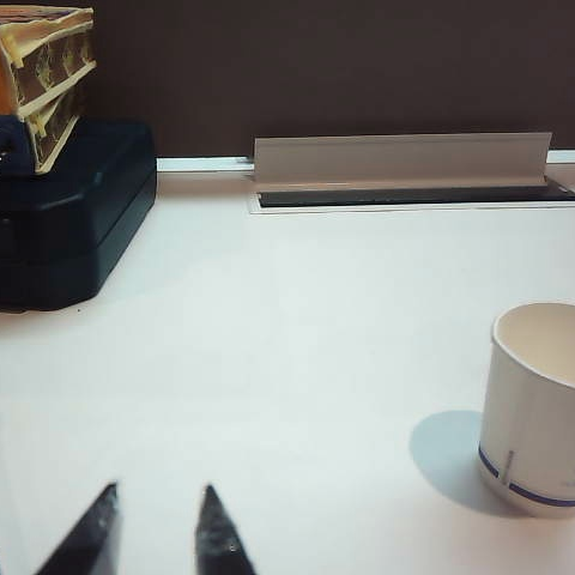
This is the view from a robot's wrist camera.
To be in line with the paper cup near [533, 419], the fingertips should slide 14.8 centimeters to the right.
Measured along the approach axis, the fingertips are short of the paper cup near [533, 419] by 11.8 centimeters.
